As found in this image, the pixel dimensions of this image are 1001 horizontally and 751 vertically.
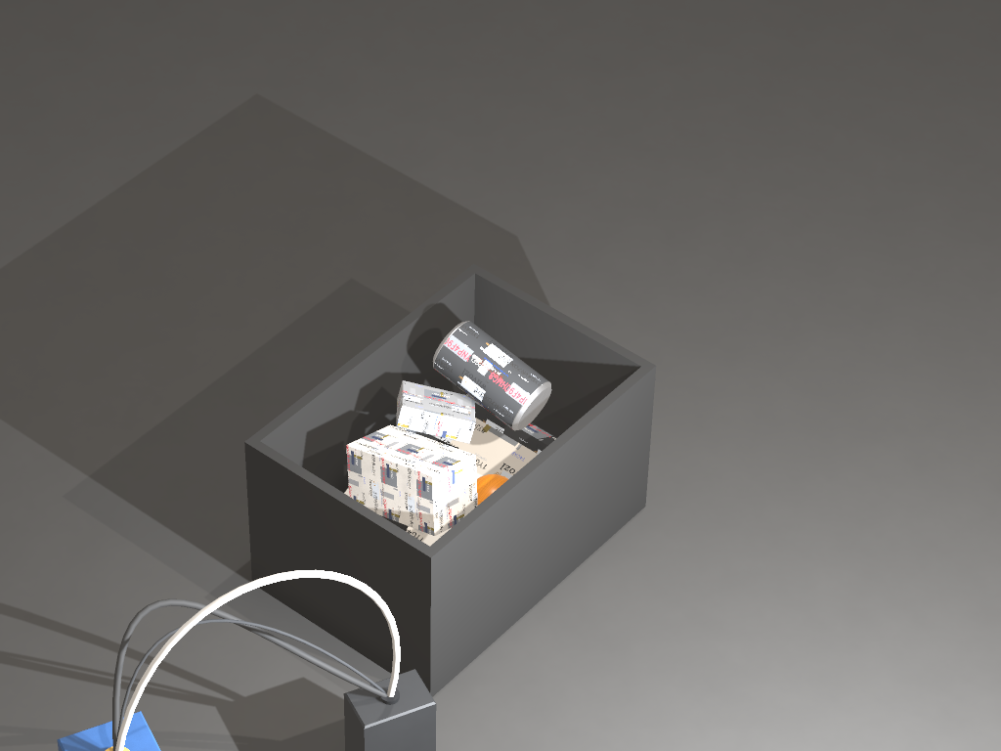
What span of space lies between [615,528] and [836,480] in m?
0.274

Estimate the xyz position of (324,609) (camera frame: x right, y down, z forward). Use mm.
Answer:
(-192, 255, 3262)

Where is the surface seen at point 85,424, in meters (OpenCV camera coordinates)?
(-0.486, 0.058, 3.513)

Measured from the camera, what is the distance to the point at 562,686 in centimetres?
323.3

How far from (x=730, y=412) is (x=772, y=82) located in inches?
25.41

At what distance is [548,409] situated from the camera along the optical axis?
343.6cm

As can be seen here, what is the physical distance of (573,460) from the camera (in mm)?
3227

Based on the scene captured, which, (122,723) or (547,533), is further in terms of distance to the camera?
(547,533)

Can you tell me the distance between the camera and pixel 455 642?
10.504 feet

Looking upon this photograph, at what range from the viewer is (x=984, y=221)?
3.816 meters

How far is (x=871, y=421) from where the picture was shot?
354.3 centimetres

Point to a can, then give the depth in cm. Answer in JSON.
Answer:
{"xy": [492, 375], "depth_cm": 326.3}

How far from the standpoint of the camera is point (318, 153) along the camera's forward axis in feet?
12.762

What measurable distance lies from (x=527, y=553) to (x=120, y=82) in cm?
108.7

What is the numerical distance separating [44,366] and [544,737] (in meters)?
0.819

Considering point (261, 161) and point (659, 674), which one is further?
point (261, 161)

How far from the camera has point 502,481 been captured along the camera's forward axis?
10.679 ft

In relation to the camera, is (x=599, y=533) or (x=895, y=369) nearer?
(x=599, y=533)
